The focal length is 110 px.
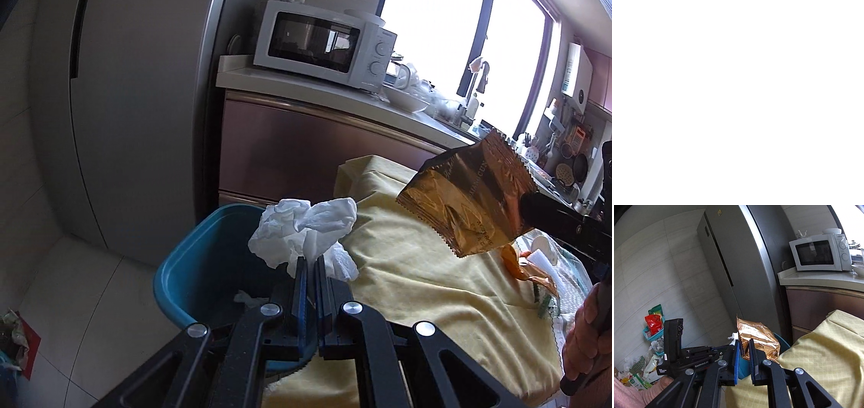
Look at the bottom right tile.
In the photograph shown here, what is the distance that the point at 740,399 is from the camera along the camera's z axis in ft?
0.496

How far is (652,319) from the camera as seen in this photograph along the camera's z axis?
84.3 cm

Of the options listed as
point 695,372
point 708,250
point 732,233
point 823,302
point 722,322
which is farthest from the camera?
point 722,322

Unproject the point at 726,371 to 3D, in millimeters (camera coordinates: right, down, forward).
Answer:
(-9, 47, 65)

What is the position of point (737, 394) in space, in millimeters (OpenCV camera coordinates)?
(-6, 185, 166)

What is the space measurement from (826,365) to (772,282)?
1.887ft

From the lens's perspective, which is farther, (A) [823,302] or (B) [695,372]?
(A) [823,302]

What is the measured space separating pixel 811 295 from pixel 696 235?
1511 millimetres

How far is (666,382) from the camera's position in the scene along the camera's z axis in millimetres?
117

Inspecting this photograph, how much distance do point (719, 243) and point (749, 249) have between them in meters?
0.398

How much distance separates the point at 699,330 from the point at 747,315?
0.710 meters

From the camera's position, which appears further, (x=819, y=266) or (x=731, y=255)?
(x=731, y=255)

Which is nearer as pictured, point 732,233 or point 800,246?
point 800,246

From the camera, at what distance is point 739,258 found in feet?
2.442

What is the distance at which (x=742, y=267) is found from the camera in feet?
2.508

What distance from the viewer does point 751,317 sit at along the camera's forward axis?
3.300 feet

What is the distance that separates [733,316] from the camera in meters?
1.395

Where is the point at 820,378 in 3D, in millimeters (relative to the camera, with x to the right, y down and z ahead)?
(160, 136, 121)

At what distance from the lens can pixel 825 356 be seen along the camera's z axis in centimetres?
15.9

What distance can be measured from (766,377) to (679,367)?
145mm

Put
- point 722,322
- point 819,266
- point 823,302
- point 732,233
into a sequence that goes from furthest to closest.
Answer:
point 722,322
point 732,233
point 819,266
point 823,302

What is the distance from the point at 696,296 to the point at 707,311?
9.62 inches

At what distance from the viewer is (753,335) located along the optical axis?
0.443ft
